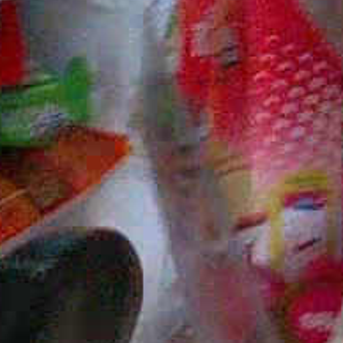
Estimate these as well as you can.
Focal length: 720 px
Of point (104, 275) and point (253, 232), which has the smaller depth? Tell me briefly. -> Point (104, 275).
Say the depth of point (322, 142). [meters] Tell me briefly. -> About 0.464 m.
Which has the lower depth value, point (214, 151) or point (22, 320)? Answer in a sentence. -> The nearer one is point (22, 320).
